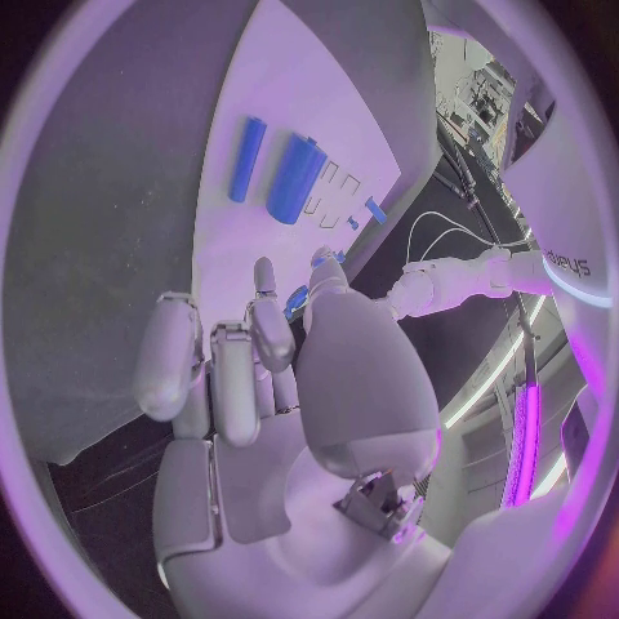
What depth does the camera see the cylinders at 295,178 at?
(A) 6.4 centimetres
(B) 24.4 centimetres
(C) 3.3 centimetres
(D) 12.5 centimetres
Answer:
(D) 12.5 centimetres
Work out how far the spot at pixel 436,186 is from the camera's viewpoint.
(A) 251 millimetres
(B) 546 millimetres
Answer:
(B) 546 millimetres
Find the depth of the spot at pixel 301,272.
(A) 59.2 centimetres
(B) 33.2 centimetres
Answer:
(B) 33.2 centimetres
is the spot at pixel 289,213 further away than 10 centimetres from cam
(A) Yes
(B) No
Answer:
(A) Yes
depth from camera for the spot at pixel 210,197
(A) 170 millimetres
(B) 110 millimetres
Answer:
(B) 110 millimetres
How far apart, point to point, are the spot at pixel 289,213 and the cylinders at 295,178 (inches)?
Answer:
1.0 inches
